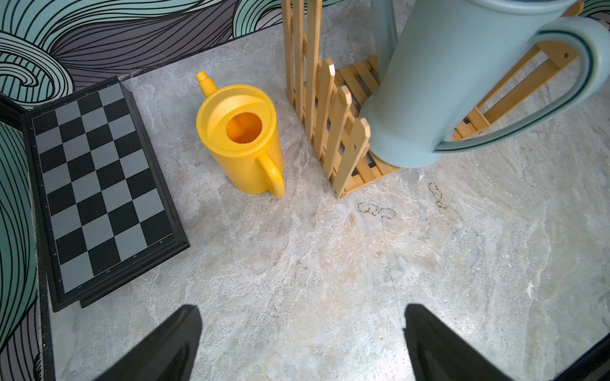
* **the chessboard at pixel 113,228 separation from fingertips (millimeters):** 326
* **lateral gap to the yellow container at pixel 236,123 (millimeters; positive means right):** -79
* **fingertips to the yellow container at pixel 236,123 along approach axis (millimeters):** 206
